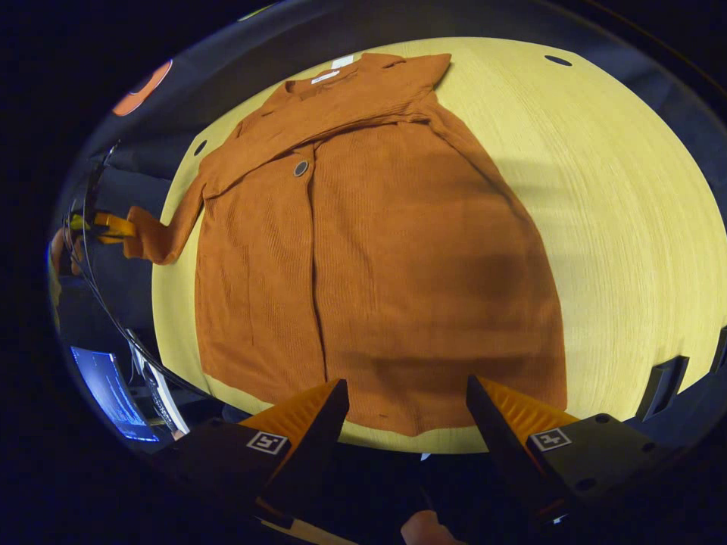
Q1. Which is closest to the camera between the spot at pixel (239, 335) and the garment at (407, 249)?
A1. garment at (407, 249)

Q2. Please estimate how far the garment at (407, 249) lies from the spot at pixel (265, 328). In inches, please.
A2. 7.3

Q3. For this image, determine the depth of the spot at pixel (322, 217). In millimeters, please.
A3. 239

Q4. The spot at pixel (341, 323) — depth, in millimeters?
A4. 216

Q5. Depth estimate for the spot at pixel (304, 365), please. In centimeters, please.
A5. 22.8

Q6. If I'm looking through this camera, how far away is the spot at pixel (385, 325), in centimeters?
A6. 19.9

